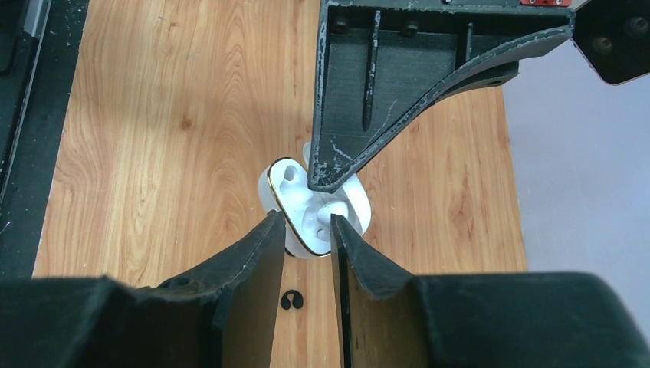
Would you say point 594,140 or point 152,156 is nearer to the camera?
point 152,156

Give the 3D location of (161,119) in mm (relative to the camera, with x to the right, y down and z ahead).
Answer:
(-184, -72, 375)

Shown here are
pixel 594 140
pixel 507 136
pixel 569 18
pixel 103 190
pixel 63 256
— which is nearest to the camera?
pixel 569 18

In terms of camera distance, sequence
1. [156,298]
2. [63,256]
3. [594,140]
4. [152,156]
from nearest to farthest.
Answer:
[156,298]
[63,256]
[152,156]
[594,140]

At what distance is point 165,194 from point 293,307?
195mm

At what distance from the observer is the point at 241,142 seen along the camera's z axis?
410mm

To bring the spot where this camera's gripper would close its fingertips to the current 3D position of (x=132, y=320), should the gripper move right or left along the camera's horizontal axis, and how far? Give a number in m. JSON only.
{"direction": "left", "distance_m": 0.016}

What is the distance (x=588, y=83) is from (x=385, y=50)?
1.884 feet

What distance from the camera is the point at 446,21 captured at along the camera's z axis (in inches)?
5.22

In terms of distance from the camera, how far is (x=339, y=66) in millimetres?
144

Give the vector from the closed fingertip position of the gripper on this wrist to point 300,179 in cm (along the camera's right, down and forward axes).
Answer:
(-0.5, -1.9, 1.8)

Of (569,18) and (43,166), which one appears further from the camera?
(43,166)

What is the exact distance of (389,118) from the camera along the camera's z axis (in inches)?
5.71

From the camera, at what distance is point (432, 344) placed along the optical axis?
3.2 cm

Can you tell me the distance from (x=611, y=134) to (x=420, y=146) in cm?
28.5

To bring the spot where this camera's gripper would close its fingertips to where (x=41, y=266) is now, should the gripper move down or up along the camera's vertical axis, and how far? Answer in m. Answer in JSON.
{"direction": "down", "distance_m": 0.060}

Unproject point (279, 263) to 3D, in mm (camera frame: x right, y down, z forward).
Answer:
(-17, 32, 132)

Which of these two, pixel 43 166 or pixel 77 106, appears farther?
pixel 77 106

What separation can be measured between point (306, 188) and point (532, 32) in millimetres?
117

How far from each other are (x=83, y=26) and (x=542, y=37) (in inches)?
17.41

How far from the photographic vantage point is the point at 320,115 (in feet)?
0.477

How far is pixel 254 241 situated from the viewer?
4.21 inches

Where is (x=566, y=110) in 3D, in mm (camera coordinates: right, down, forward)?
(421, -124, 559)

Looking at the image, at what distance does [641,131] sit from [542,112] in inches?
5.95

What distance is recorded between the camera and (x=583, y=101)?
536 mm

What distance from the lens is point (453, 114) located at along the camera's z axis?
1.945ft

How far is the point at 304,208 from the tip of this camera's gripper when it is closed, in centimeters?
1.4
